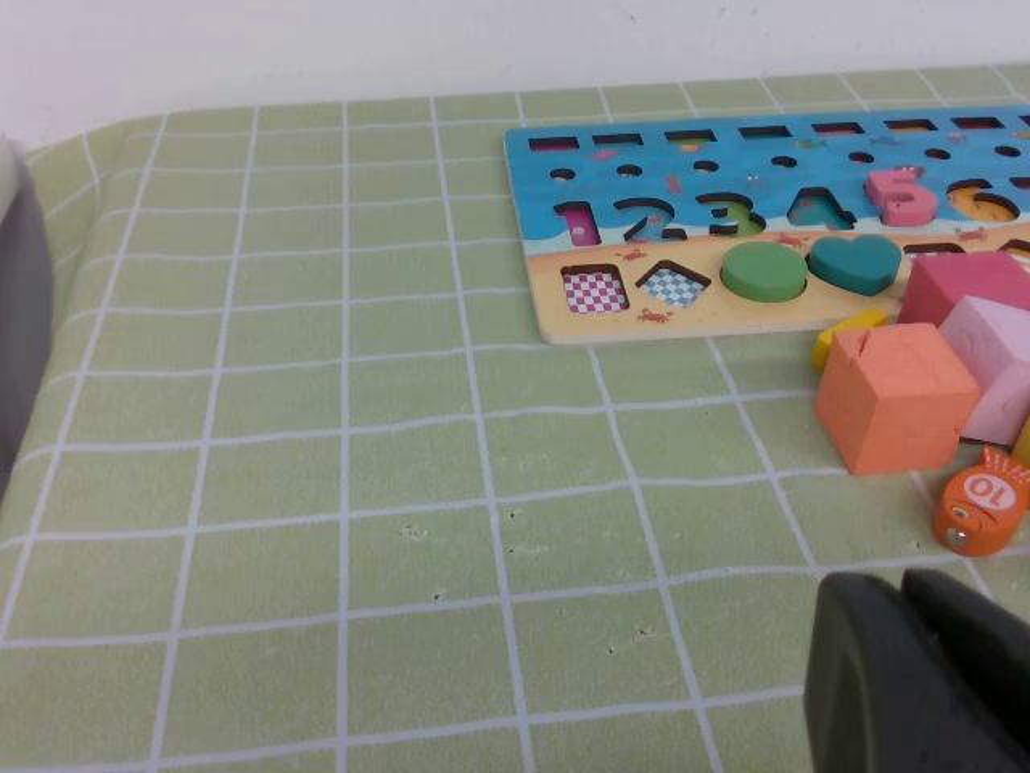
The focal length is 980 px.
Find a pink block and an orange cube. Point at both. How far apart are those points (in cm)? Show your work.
Pink block: at (985, 330), depth ≈ 32.2 cm
Orange cube: at (895, 401), depth ≈ 30.4 cm
Difference across the image ≈ 4.3 cm
Depth difference = 32.2 − 30.4 = 1.8 cm
Total distance = √(difference across the image² + depth difference²) = √(4.3² + 1.8²) = 4.7 cm
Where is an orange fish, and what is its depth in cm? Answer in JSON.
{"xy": [985, 500], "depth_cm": 29.8}
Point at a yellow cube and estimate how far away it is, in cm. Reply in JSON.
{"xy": [821, 353], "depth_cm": 36.1}
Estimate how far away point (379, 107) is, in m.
0.542
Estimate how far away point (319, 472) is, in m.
0.322
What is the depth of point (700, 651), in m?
0.271
